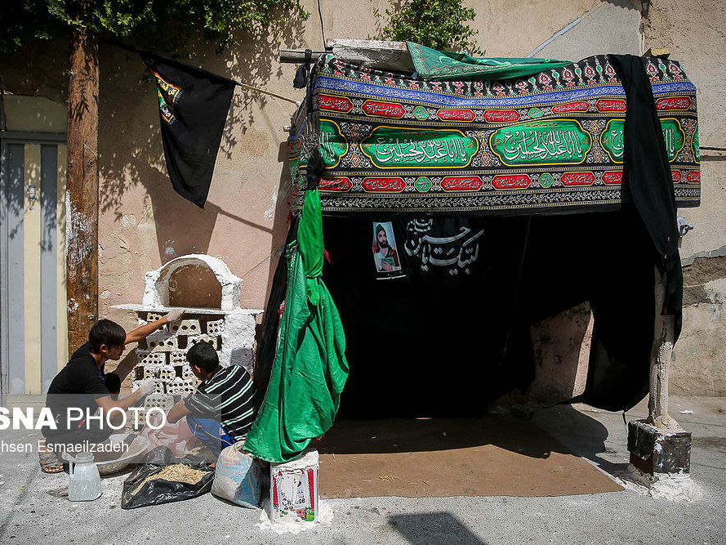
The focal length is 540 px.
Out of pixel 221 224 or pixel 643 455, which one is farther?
pixel 221 224

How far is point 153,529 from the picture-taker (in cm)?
315

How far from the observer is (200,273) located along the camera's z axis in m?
5.18

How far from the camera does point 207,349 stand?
3.96m

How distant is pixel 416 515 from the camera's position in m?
3.46

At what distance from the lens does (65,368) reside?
3766 mm

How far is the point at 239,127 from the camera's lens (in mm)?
5220

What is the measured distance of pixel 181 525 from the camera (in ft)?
10.5

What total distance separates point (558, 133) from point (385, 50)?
1375 millimetres

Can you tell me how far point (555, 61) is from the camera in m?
4.07

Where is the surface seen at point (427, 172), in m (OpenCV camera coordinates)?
(0.42, -0.66, 3.59)

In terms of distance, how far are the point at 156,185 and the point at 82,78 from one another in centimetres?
112

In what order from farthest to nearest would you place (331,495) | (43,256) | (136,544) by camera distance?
(43,256) → (331,495) → (136,544)

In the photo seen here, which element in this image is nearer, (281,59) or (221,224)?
(281,59)

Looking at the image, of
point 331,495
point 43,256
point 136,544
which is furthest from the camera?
point 43,256

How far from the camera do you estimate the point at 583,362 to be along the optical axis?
5.74 m

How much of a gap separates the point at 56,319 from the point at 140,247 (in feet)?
3.55

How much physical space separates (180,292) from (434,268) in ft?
7.93

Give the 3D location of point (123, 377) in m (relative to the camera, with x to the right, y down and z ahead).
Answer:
(-2.21, 0.96, 4.94)

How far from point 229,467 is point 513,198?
2563 mm

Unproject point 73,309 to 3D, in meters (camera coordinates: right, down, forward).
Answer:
(-2.27, 0.29, 4.19)

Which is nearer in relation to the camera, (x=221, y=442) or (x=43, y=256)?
(x=221, y=442)

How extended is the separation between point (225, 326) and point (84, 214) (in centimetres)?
142
